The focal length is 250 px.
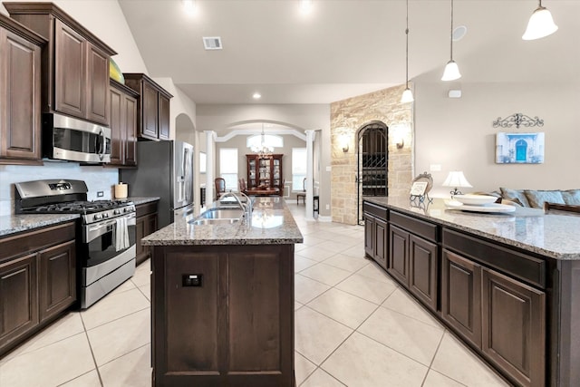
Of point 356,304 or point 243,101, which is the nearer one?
point 356,304

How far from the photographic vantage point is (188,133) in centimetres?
634

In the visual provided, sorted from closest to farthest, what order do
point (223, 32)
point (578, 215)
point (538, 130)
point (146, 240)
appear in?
point (146, 240) → point (578, 215) → point (223, 32) → point (538, 130)

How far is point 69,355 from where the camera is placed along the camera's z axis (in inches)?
64.4

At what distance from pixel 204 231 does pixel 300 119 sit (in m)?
5.24

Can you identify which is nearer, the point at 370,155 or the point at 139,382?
the point at 139,382

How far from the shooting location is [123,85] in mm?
3199

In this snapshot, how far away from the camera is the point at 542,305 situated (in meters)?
1.17

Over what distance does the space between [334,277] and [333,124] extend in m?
4.26

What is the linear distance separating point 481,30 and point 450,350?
4682 mm

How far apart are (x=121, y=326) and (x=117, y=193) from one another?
208 centimetres

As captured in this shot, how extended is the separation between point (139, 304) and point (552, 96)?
7476 mm

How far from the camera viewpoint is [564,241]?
122cm

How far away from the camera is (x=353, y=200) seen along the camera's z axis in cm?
586

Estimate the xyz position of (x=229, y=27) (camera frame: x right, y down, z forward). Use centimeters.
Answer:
(-94, -259, 388)

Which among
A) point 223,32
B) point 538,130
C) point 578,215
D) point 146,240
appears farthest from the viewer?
point 538,130

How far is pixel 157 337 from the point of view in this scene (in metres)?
1.30

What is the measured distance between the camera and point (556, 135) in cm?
477

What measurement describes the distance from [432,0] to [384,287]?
3.96 meters

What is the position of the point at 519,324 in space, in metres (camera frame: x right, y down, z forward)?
(1.19, 0.68, 1.28)

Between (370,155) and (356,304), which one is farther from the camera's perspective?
(370,155)

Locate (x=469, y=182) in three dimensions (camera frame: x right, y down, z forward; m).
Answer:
(3.53, -0.21, 4.88)

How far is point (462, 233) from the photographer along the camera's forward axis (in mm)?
1687
